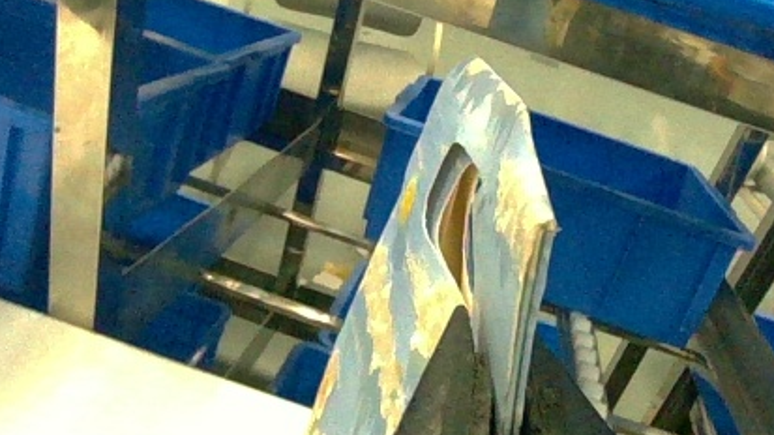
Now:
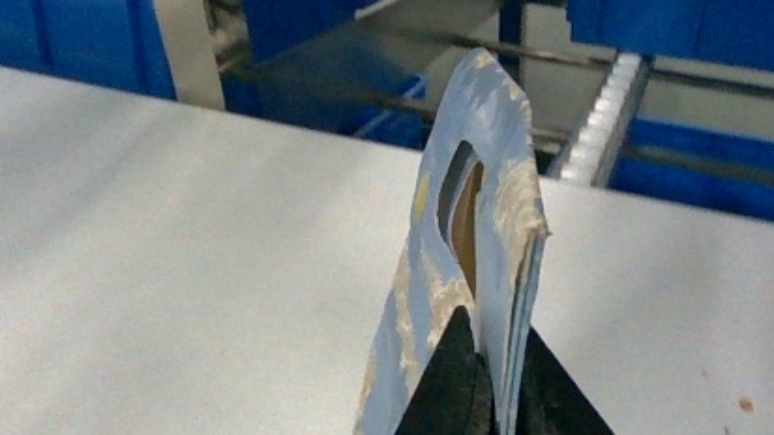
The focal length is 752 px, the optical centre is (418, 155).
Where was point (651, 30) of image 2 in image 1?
hidden
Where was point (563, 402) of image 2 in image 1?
on the gripper
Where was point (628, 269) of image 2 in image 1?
out of view
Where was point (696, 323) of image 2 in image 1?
out of view
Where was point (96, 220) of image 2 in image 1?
out of view
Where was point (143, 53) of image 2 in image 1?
[6, 243]
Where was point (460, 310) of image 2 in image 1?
on the gripper
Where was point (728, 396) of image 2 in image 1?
out of view
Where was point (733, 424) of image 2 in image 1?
out of view
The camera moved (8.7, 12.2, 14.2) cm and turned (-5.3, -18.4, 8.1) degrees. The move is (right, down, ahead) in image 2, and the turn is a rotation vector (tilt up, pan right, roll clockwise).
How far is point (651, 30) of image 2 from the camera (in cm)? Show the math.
In image 1: hidden, so can't triangulate
Estimated depth ≈ 76.4 cm
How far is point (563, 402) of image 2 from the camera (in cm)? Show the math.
In image 1: it moves with the camera, so can't triangulate
Estimated depth ≈ 7.8 cm
